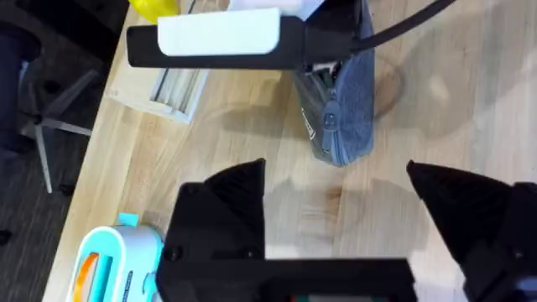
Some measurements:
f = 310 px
object width the bag: 8.9 cm.
